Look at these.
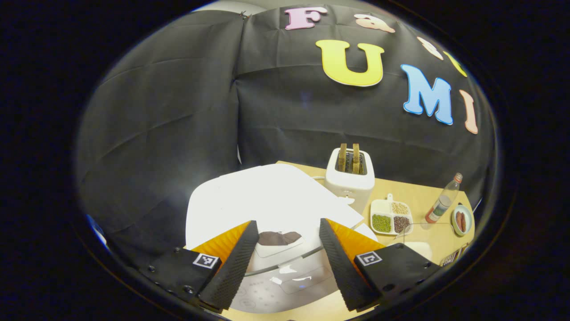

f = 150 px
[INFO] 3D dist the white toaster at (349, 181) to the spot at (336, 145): 0.417 m
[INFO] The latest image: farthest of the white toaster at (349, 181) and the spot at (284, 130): The spot at (284, 130)
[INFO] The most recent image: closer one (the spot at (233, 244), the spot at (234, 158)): The spot at (233, 244)
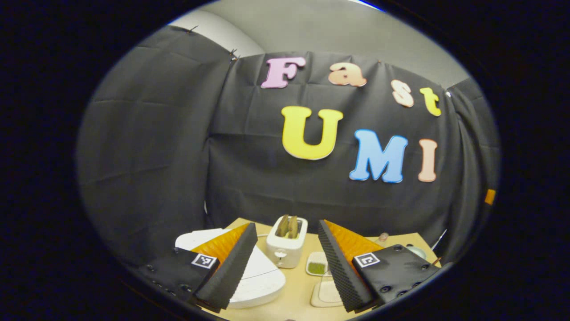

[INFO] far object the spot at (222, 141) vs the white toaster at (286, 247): The spot at (222, 141)
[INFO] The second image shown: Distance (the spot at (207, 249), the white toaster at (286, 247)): 0.410 m
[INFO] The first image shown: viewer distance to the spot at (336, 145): 0.702 m
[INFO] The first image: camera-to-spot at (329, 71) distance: 0.531 m
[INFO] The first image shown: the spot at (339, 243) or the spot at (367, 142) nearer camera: The spot at (339, 243)
